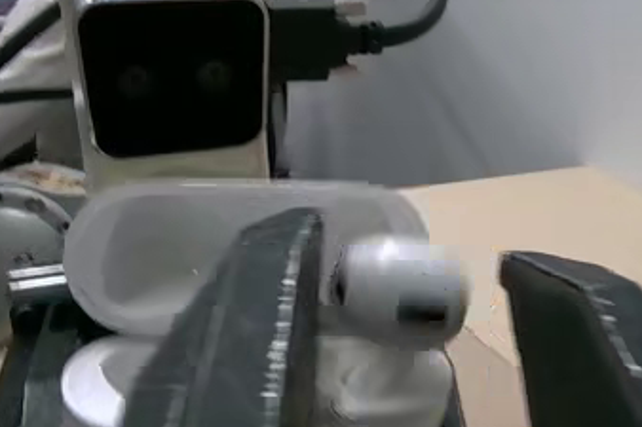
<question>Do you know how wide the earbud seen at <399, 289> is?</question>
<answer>1.8 centimetres.</answer>
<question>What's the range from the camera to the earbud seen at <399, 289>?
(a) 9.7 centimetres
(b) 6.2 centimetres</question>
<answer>a</answer>
